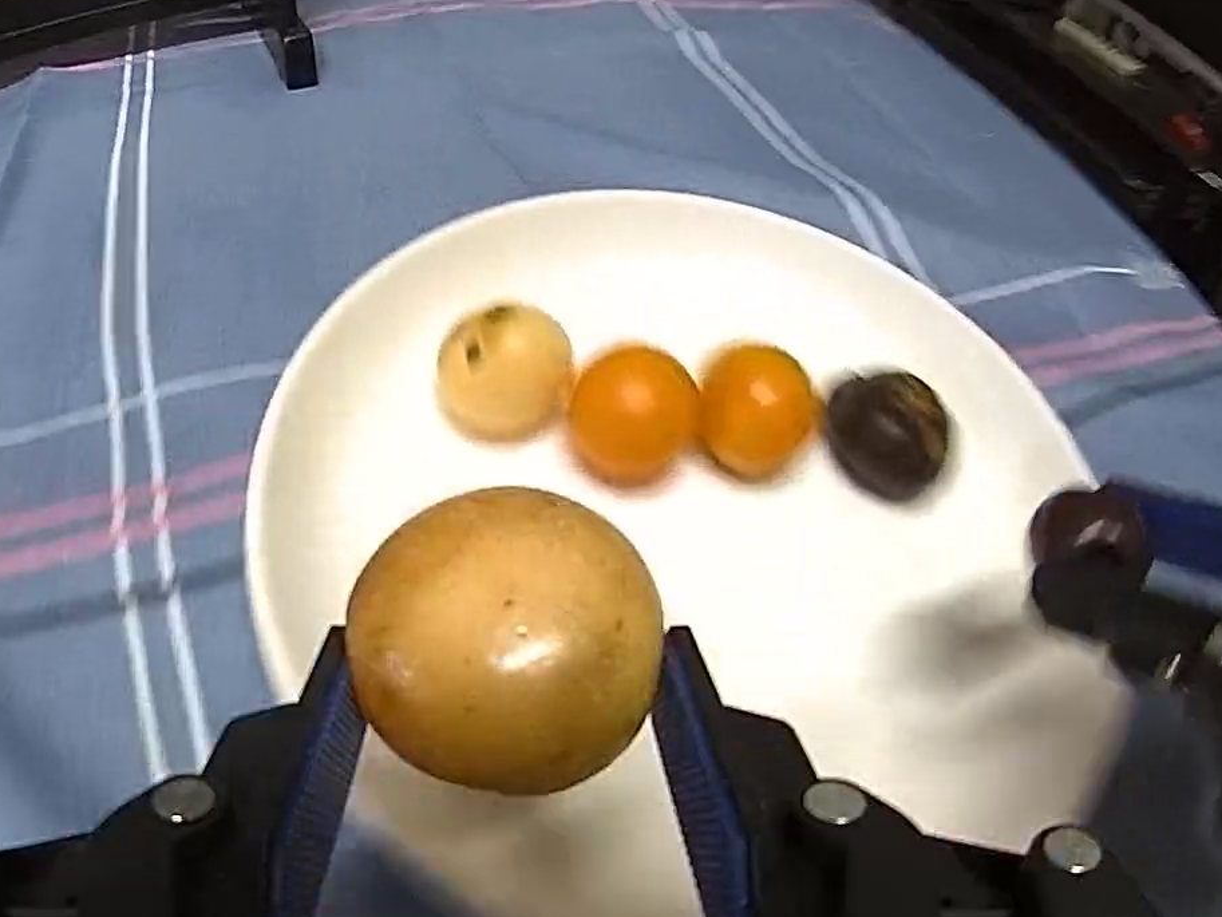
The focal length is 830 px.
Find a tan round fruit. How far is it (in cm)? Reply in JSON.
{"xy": [503, 640], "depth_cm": 10.4}
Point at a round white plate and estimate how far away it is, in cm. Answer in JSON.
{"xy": [374, 415], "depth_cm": 23.3}
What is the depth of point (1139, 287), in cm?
33.8
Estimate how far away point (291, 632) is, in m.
0.176
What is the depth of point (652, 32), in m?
0.434
